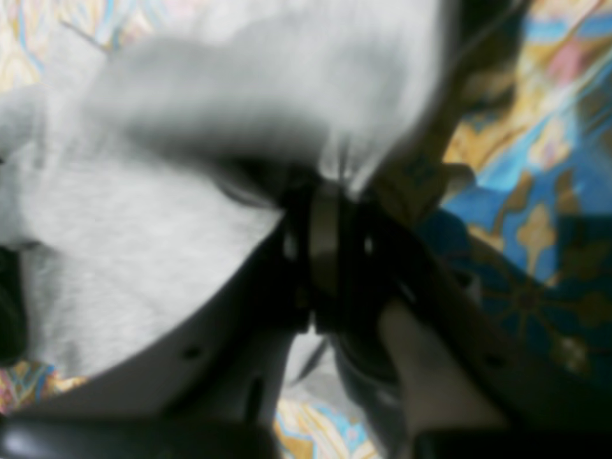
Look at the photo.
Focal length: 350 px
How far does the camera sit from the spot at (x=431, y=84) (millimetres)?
About 110 millimetres
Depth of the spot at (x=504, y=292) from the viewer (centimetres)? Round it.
About 12 centimetres
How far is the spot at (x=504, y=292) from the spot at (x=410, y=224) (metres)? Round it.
About 0.04 metres
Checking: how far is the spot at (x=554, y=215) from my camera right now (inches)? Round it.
About 4 inches
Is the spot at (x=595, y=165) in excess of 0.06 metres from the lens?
Yes
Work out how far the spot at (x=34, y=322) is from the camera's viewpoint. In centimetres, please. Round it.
About 21 centimetres
